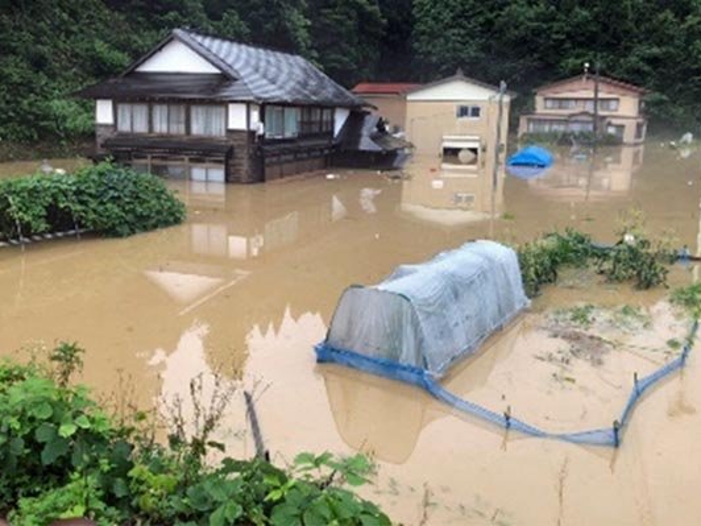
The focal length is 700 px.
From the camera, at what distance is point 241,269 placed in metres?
13.7

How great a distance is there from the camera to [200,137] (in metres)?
25.1

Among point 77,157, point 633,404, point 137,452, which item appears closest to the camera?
point 137,452

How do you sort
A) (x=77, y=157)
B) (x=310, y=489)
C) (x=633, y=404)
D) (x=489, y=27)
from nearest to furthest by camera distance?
1. (x=310, y=489)
2. (x=633, y=404)
3. (x=77, y=157)
4. (x=489, y=27)

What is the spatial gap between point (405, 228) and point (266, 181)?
908 centimetres

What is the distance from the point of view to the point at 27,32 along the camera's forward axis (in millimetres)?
33855

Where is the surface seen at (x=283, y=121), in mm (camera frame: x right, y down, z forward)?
(-2598, -5502, 27316)

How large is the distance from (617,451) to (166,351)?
553 centimetres

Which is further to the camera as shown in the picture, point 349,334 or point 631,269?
point 631,269

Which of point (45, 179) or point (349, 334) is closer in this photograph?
point (349, 334)

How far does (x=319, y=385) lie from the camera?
27.1ft

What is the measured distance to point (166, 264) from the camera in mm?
13585

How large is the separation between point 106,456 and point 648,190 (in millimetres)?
27069

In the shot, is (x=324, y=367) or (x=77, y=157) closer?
(x=324, y=367)

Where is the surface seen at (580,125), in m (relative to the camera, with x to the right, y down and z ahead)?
(15.60, -9.30, 47.74)

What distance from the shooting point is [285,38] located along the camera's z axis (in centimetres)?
4642

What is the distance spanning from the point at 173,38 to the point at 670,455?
23.0 metres

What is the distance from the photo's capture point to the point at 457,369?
8852mm

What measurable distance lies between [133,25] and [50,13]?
608 cm

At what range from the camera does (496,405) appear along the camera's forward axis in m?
7.93

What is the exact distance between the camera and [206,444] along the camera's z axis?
4462mm

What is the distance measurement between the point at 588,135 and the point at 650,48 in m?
12.5

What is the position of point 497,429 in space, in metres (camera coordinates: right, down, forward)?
(1.51, 1.71, 7.22)
